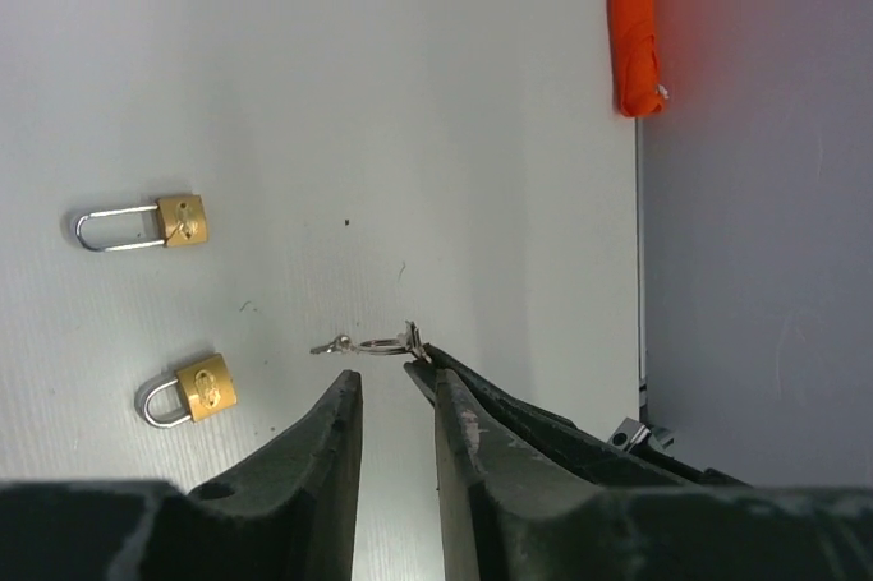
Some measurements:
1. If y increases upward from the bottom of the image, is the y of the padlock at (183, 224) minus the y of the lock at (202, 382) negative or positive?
Positive.
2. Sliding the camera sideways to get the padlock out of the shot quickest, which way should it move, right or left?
Right.
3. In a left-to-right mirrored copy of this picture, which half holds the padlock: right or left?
Right.
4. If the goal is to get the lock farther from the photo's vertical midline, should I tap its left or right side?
Right.
